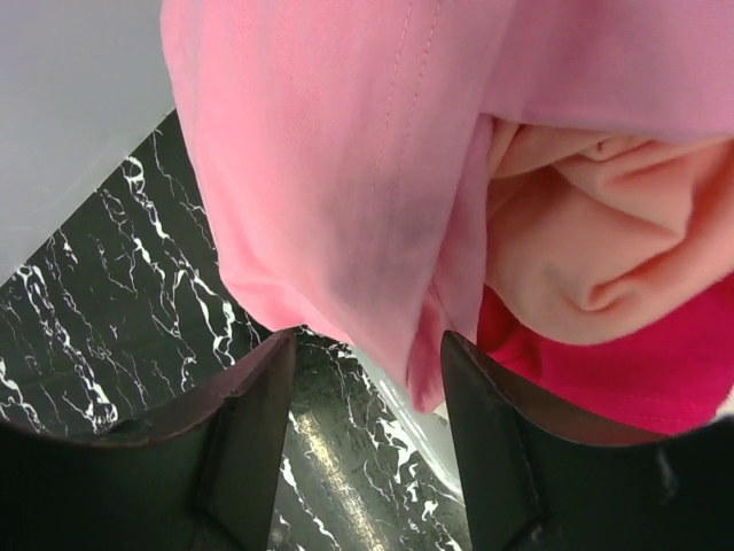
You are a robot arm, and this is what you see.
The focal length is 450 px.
Prompt: What's the distance from my viewpoint to the surface at (349,527)?
Response: 40.6 centimeters

Prompt: how far away is the surface at (602,150) from the camera in this shot
Response: 10.3 centimeters

Prompt: How far is the surface at (690,167) from me, looking through this camera?
Response: 9.6 centimeters

Prompt: Find the depth of the surface at (661,129).
Response: 9.1 centimeters

Prompt: Camera distance of the surface at (88,326)?
Response: 49.6 centimeters

Prompt: How far is the surface at (661,129) away from the surface at (349,527)?
Response: 41.3 centimeters

Prompt: Let me know the depth of the surface at (487,447).
Response: 8.9 centimeters

Prompt: At what distance from the camera does the surface at (596,36) appear?
Response: 9.2 centimeters

